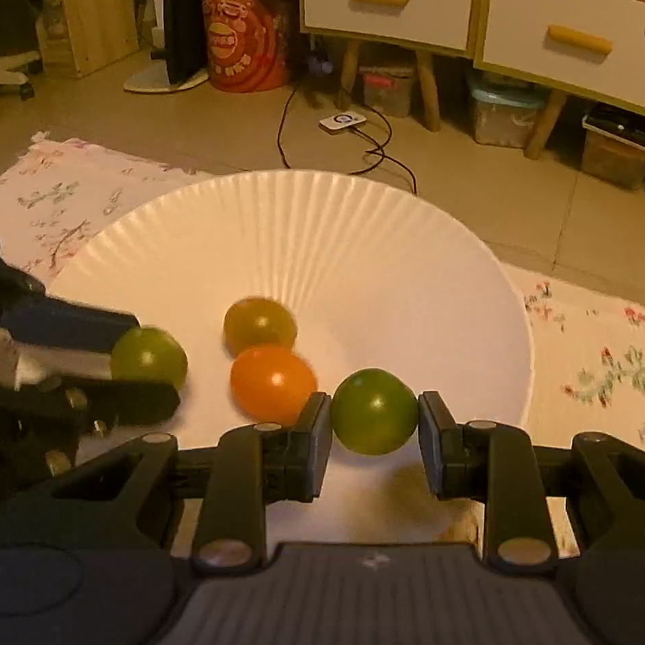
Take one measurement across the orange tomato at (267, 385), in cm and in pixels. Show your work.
Real span ~ 3.0 cm
Edges: (249, 415), (290, 351)
Span in pixels = sqrt((290 - 249)**2 + (415 - 351)**2) = 76 px
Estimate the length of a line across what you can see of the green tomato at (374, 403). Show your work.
Real span ~ 2.7 cm
Edges: (374, 368), (374, 455)
Span in pixels = 455 - 368 = 87 px
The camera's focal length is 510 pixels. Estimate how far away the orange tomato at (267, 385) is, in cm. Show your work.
Depth = focal length * real span / span in pixels = 510 * 3.0 / 76 = 20.1 cm
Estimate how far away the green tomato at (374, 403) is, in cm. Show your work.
Depth = focal length * real span / span in pixels = 510 * 2.7 / 87 = 15.8 cm
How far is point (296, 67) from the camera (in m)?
1.236
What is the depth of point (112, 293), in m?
0.216
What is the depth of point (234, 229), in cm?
25.4
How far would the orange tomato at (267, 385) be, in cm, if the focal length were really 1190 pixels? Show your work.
Depth = focal length * real span / span in pixels = 1190 * 3.0 / 76 = 47.0 cm
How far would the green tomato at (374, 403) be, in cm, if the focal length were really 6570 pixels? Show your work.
Depth = focal length * real span / span in pixels = 6570 * 2.7 / 87 = 203.9 cm
